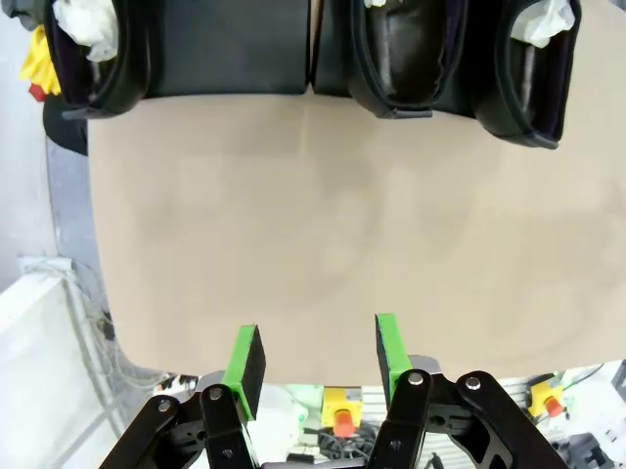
Is the point at (481, 265) in excess of 0.3 m from the lens? True or false? True.
Please report the distance between the lens and the point at (76, 333). 1.490 m.
Which object has the greater depth, the point at (145, 47) or the point at (352, 164)? The point at (352, 164).
How far away does the point at (235, 183) sit from the point where this was shot? 0.374 m.
